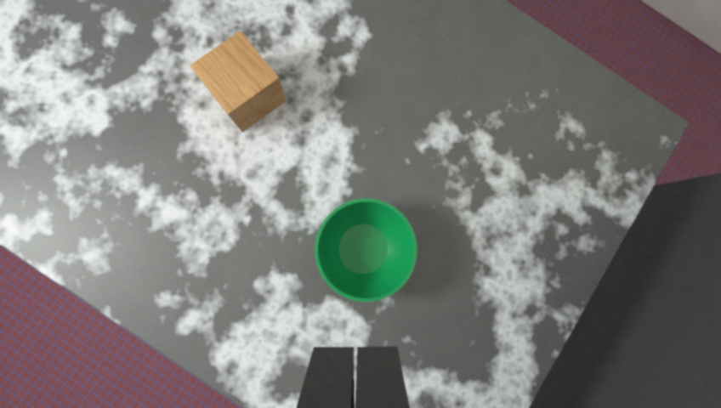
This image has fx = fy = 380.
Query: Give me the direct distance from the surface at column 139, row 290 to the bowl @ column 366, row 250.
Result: 22.2 centimeters
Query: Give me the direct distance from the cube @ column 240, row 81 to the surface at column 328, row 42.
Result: 11.7 centimeters
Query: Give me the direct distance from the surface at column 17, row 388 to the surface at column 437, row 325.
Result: 113.0 centimeters
